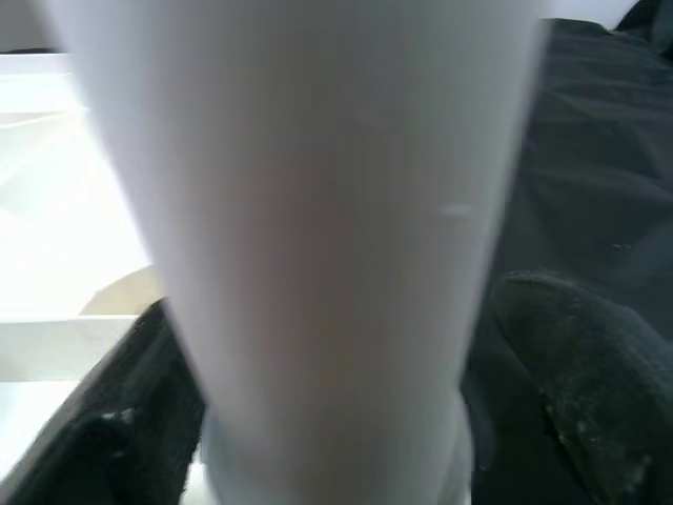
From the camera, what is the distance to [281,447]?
67 millimetres

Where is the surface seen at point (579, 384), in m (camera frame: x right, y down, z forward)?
(0.040, 0.023, 0.070)

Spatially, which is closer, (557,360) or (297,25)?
(297,25)

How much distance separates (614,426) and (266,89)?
6.9 centimetres

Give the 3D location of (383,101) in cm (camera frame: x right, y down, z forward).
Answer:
(0.8, -2.3, 6.8)

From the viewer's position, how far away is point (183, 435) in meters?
0.068

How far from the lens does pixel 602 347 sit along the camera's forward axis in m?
0.066

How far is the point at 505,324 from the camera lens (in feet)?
0.295

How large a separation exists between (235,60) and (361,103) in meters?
0.018

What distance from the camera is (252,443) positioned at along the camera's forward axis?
69 mm

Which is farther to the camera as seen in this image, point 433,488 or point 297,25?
point 433,488

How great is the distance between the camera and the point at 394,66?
0.070 m

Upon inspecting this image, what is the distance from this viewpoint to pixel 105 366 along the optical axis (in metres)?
0.066

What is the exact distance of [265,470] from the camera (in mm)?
69

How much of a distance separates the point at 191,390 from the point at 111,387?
0.041 ft
